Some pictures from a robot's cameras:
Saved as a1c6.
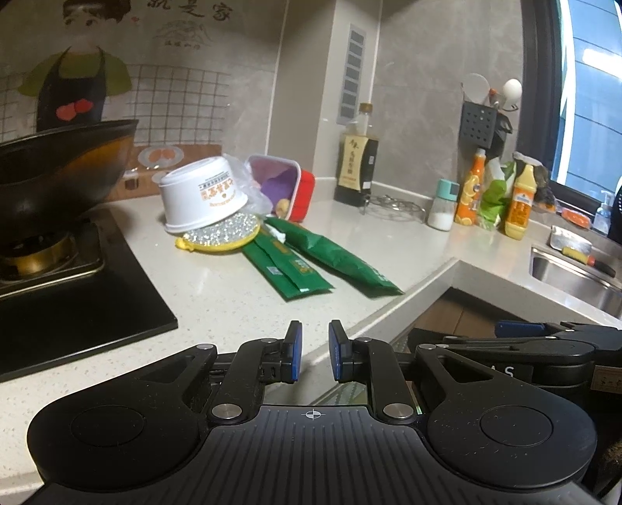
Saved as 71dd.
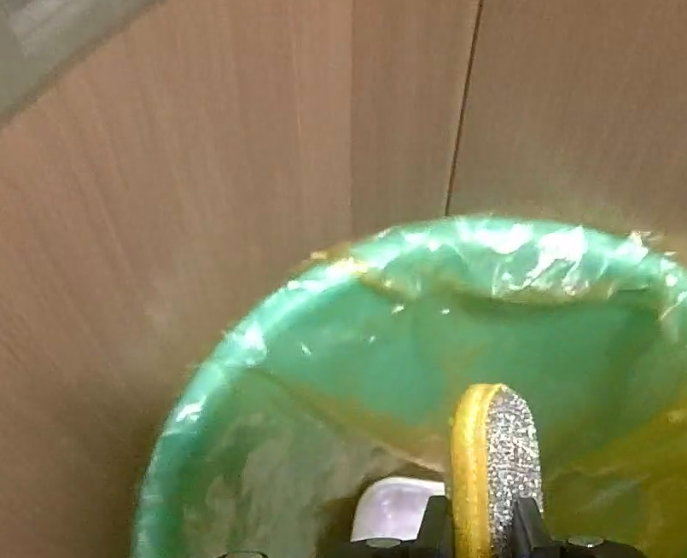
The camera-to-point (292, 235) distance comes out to 334 mm.
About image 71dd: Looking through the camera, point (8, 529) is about 226 mm away.
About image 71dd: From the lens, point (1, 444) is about 213 mm away.
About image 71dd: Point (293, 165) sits 307 mm from the camera.
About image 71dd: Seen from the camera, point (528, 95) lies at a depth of 260 mm.
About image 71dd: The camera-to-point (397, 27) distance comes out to 265 mm.
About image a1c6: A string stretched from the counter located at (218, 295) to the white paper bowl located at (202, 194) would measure 173 mm.
